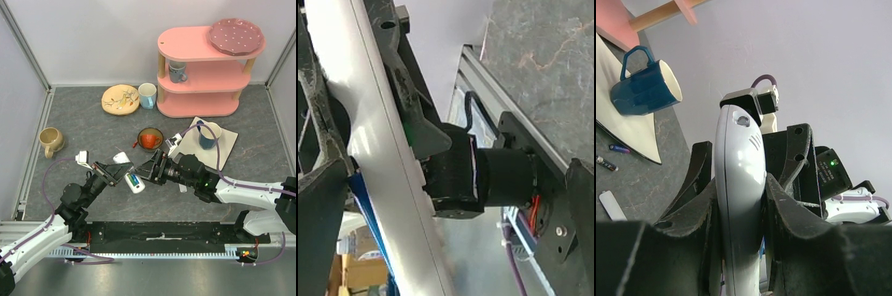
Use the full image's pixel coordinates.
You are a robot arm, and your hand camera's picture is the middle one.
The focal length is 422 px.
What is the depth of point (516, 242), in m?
0.500
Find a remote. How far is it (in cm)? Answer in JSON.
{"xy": [372, 139], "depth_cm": 13.7}
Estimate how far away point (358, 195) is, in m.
0.147
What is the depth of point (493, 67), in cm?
59.4
